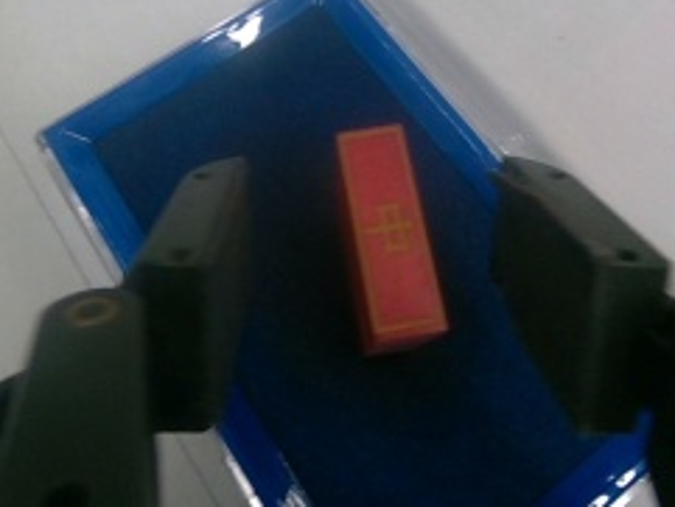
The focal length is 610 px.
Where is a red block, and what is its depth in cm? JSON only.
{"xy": [390, 239], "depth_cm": 9.8}
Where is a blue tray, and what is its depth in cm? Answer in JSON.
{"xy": [147, 116], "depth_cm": 14.4}
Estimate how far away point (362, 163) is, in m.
0.097
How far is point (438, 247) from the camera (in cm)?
13.2
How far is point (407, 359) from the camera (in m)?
0.123
